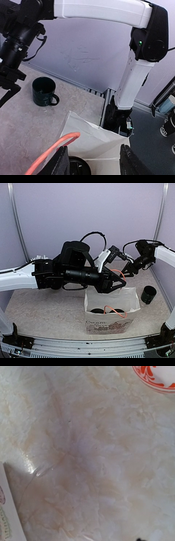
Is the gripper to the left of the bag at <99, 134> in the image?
Yes

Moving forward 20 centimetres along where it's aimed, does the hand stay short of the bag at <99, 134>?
No

